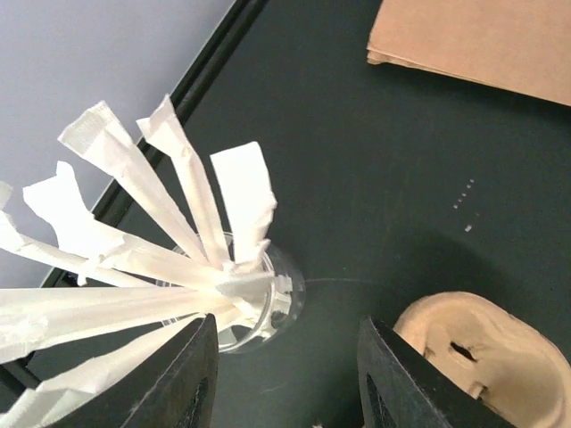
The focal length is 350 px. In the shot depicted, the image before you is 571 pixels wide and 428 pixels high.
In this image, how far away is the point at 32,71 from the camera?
26.8cm

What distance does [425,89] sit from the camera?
0.317 meters

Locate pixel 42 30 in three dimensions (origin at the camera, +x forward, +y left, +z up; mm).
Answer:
(260, 184, 140)

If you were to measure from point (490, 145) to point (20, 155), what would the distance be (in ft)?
1.315

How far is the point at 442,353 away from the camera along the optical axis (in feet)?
0.804

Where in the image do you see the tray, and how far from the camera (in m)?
(482, 348), 0.227 m

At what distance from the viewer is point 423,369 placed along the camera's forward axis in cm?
6.4

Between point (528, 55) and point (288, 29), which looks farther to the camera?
point (288, 29)

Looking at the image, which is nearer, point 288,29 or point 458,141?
point 458,141

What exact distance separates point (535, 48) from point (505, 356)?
0.253 m

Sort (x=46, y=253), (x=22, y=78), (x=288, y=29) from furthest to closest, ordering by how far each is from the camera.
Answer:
(x=288, y=29)
(x=22, y=78)
(x=46, y=253)

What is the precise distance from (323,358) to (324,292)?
5.3 centimetres

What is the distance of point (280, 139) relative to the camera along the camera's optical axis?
32.8 centimetres

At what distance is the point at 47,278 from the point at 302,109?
32.3 centimetres

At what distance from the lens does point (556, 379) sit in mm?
201

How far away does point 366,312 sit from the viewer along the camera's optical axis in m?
0.284

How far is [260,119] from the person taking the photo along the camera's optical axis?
336 mm

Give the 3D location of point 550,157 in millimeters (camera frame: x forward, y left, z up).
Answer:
(289, -220, 49)
